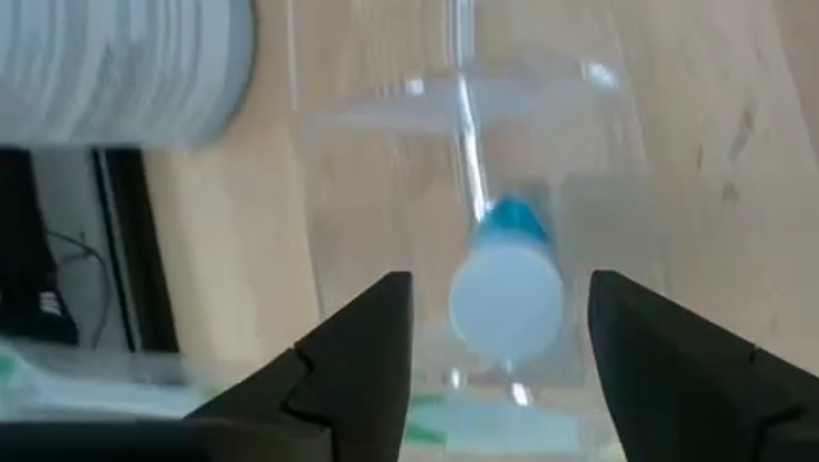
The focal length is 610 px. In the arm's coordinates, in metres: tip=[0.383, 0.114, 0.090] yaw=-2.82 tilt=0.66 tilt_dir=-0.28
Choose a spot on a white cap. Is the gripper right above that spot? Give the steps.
White cap: pixel (505, 289)
Spot straight below the gripper: (498, 291)
Offset right in the image ≈ 0.001 m
Offset up in the image ≈ 0.001 m
Image right, in the arm's axes = (cos(yaw), sin(yaw)) = (cos(-2.82), sin(-2.82)) = (-0.949, -0.316)
Image up, in the arm's axes = (-sin(yaw), cos(yaw)) = (0.316, -0.949)
Move = offset right × image right + offset up × image up = 0.001 × (-0.949, -0.316) + 0.001 × (0.316, -0.949) = (-0.001, -0.001) m
Target = tip + move = (0.383, 0.114) + (-0.001, -0.001) = (0.382, 0.113) m
Distance to move = √((-0.001)² + (-0.001)²) = 0.001 m
Lined up (within 0.02 m)? 0.001 < 0.02, so yes
